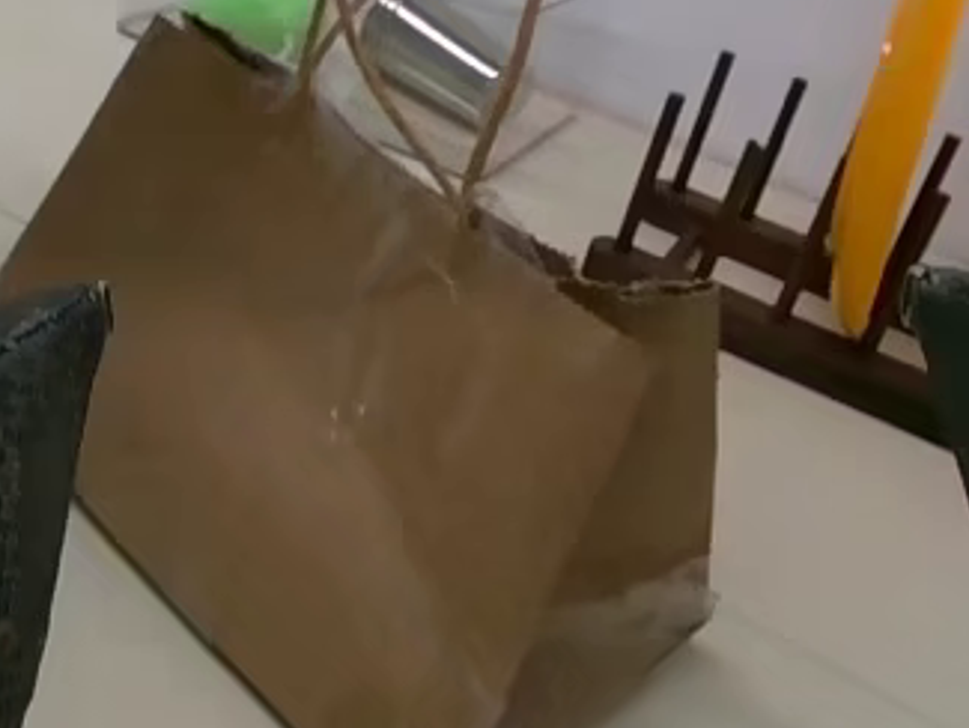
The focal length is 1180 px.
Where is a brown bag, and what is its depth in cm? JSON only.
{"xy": [406, 460], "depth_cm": 26.3}
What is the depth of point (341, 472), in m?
0.272
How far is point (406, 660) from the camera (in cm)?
25.2
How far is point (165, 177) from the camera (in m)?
0.323
